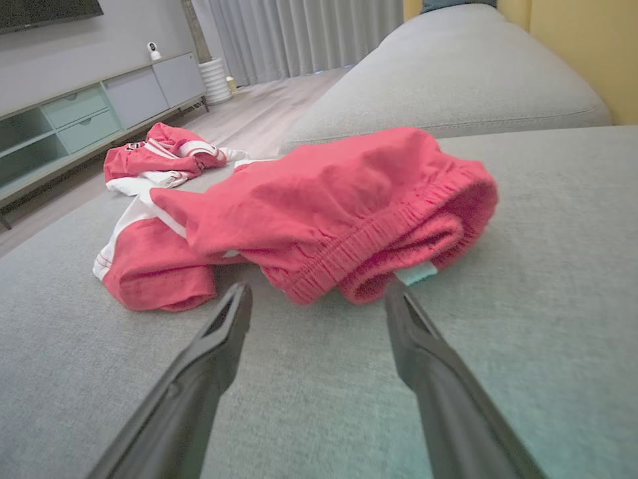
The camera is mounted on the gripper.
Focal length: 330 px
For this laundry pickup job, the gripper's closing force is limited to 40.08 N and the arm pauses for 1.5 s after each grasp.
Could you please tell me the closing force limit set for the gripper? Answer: 40.08 N
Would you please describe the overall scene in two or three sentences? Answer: Red and white clothing lies crumpled on a grey upholstered surface, with two dark gripper fingers reaching in from the bottom of the view. Behind it are a large grey cushion, a yellow backrest and a long, low cabinet against the wall. Pale curtains hang at the back of the room above a wood-look floor.
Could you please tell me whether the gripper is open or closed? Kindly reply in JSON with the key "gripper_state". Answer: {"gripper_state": "open"}
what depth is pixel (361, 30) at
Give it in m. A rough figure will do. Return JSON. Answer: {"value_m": 3.37}
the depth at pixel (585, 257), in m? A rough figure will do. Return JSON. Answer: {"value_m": 0.17}
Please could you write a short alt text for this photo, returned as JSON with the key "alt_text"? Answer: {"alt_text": "Two dark gripper fingers in front of crumpled red and white clothing on a grey sofa in a living room"}
